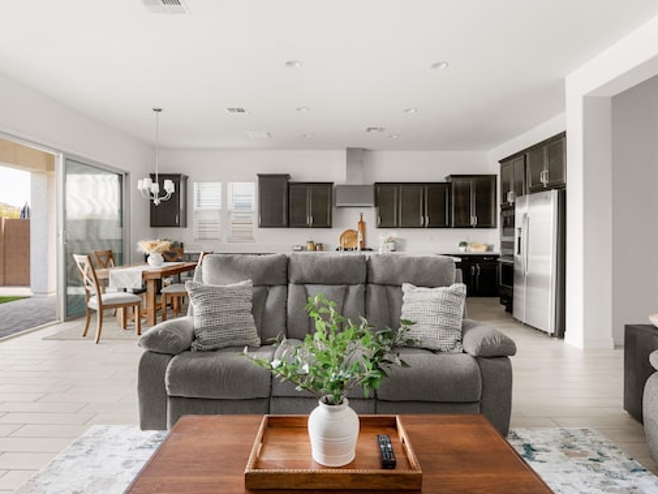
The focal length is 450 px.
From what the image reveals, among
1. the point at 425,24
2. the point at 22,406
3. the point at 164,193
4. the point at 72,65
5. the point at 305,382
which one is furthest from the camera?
the point at 164,193

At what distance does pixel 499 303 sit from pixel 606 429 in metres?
5.12

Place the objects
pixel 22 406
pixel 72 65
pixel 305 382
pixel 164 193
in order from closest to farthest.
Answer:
pixel 305 382
pixel 22 406
pixel 72 65
pixel 164 193

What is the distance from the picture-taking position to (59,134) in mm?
5595

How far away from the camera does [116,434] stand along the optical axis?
254cm

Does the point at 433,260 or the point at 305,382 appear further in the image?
the point at 433,260

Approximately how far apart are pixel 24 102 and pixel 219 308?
3.98 metres

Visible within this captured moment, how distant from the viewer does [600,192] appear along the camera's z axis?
460cm

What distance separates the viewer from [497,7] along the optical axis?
132 inches

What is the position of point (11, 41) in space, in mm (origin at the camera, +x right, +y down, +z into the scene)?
(-2767, -1791, 3896)

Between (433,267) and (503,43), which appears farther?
(503,43)

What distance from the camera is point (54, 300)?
7.95 metres

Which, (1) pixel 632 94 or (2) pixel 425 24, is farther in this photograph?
(1) pixel 632 94

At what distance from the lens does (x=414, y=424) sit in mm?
1783

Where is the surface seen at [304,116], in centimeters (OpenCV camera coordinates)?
(-35, -184, 632)

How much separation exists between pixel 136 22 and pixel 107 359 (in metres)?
2.96

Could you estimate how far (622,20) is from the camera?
359cm

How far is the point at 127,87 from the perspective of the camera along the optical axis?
5131 millimetres

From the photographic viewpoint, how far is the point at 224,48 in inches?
162

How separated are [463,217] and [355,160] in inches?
89.3

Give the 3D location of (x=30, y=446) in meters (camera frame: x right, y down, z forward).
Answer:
(-1.63, 1.09, 2.43)

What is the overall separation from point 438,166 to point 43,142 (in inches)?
256

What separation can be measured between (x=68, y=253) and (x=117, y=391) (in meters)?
3.42
